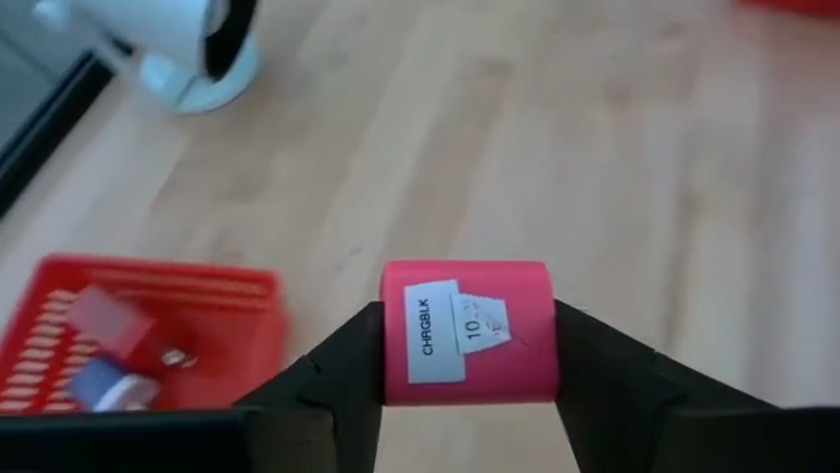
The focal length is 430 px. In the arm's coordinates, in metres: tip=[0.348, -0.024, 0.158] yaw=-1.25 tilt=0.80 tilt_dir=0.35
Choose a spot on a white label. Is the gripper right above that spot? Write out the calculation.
White label: pixel (465, 330)
Spot straight below the gripper: (462, 315)
Gap right in the picture ≈ -0.001 m
Gap up in the picture ≈ -0.008 m
Picture right, in the arm's axes = (cos(yaw), sin(yaw)) = (cos(-1.25), sin(-1.25)) = (0.315, -0.949)
Picture up, in the arm's axes = (-sin(yaw), cos(yaw)) = (0.949, 0.315)
Move = gap right * picture right + gap up * picture up = -0.001 * (0.315, -0.949) + (-0.008) * (0.949, 0.315) = (-0.008, -0.002) m
Target = tip + move = (0.348, -0.024) + (-0.008, -0.002) = (0.340, -0.026) m
Length of the move = sqrt((-0.008)^2 + (-0.002)^2) = 0.008 m
Lined up (within 0.02 m)? 0.008 < 0.02, so yes
